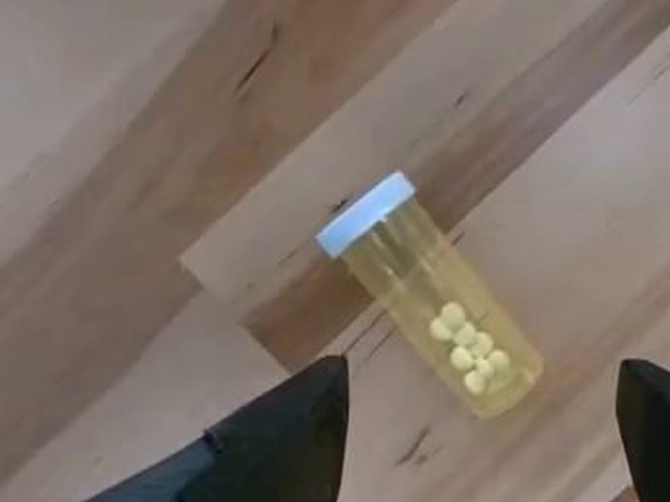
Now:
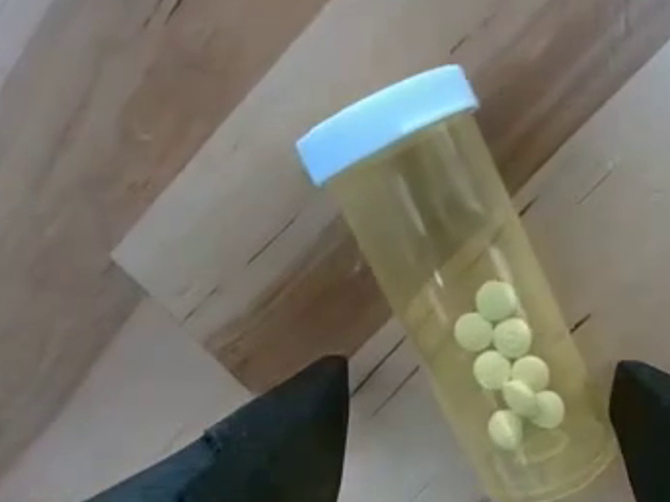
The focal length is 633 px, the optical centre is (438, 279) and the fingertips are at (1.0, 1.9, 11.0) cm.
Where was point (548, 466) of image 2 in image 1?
[497, 393]
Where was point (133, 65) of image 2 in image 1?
[209, 138]
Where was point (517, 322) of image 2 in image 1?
[468, 325]
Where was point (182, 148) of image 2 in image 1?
[234, 193]
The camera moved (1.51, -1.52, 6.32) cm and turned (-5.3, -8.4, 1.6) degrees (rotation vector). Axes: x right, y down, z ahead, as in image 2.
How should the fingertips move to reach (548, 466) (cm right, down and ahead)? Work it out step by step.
Same point in image 1: (497, 393)
Lens distortion: small
With the camera's turn undone = (497, 393) rotated by (5.3, 8.4, -1.6) degrees = (594, 332)
Disparity in y = 332 - 466 = -134 px
Pixels from centre = 332 - 279 = 53 px
Depth = (focal length * move down - pixels from centre * move ahead) / disparity = (633 * (-1.52) - 53 * 6.32) / (-134) = (-962.16 - 334.96) / (-134) = -1297.12 / (-134) = 9.7 cm
Right of the camera = (x - centre x) * depth / focal length = (548 - 438) * 9.7 / 633 = 1.7 cm
Down from the camera = (y - centre y) * depth / focal length = (466 - 279) * 9.7 / 633 = 2.9 cm
Offset = (right, down, depth) - fingertips = (1.7, 2.9, 9.7) - (1.0, 1.9, 11.0) = (0.7, 1.0, -1.3) cm
Between the fingers? yes
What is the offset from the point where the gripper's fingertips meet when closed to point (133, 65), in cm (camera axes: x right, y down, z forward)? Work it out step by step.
Same point in image 1: (209, 138)
Lens distortion: small
With the camera's turn undone = (209, 138) rotated by (5.3, 8.4, -1.6) degrees = (301, 87)
Disparity in x = 301 - 133 = 168 px
Pixels from centre = 301 - 438 = -137 px
Depth = (focal length * move right - pixels from centre * move ahead) / disparity = (633 * 1.51 - (-137) * 6.32) / 168 = (955.83 - (-865.84)) / 168 = 1821.67 / 168 = 10.8 cm
Right of the camera = (x - centre x) * depth / focal length = (133 - 438) * 10.8 / 633 = -5.2 cm
Down from the camera = (y - centre y) * depth / focal length = (65 - 279) * 10.8 / 633 = -3.7 cm
Offset = (right, down, depth) - fingertips = (-5.2, -3.7, 10.8) - (1.0, 1.9, 11.0) = (-6.2, -5.6, -0.2) cm
Between the fingers? no
